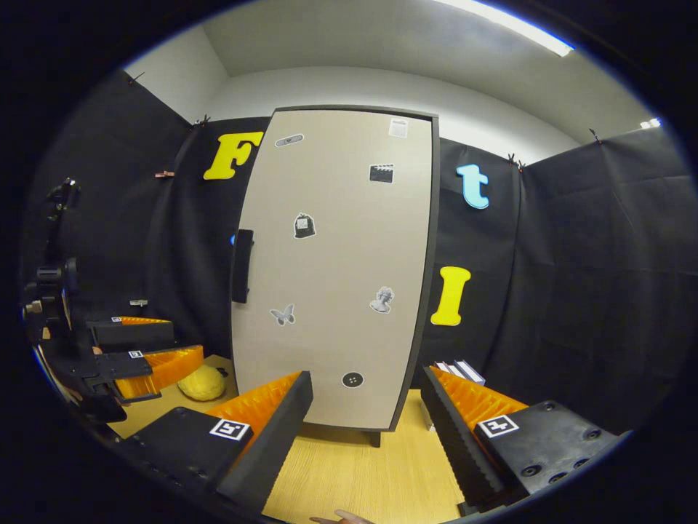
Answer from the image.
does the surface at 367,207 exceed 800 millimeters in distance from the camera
No

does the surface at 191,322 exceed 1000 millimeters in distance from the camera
No

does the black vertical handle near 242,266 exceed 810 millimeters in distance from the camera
No

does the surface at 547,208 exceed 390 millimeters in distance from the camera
Yes

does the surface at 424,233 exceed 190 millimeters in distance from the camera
Yes

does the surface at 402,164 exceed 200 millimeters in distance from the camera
Yes

